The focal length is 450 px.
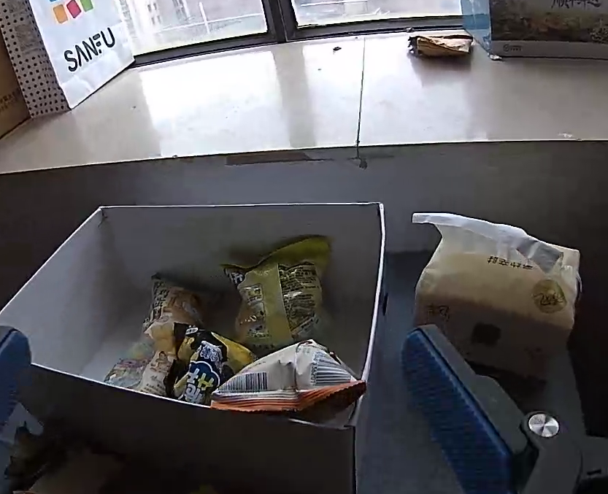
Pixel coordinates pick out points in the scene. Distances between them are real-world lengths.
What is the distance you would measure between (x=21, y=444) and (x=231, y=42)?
0.90 m

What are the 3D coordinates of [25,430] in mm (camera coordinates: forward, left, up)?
(311, 230, -168)

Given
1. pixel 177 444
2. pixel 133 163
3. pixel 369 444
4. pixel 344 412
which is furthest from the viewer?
pixel 133 163

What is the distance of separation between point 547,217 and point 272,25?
2.358ft

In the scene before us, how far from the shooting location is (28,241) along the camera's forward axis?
0.62 meters

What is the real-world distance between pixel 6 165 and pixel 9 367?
0.63 m

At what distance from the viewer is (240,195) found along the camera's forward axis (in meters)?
0.49

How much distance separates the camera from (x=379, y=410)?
0.35 m

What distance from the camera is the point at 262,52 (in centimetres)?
84.2

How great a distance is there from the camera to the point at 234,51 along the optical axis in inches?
34.97

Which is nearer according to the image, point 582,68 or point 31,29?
point 582,68

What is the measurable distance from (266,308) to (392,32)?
0.70 metres

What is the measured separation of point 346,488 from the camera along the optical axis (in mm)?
264

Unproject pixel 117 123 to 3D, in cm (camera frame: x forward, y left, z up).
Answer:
(61.9, 27.8, 18.6)

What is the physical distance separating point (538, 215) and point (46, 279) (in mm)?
504

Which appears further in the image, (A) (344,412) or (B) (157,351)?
(B) (157,351)

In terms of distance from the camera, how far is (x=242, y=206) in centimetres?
40.0

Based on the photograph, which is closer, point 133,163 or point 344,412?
point 344,412

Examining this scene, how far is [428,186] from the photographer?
1.489ft

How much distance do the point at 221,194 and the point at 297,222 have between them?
0.14 meters

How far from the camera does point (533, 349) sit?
32.4cm

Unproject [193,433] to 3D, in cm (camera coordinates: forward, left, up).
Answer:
(25.3, 6.2, -11.6)

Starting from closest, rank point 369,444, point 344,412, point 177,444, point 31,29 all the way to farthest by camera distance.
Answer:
point 344,412 < point 177,444 < point 369,444 < point 31,29
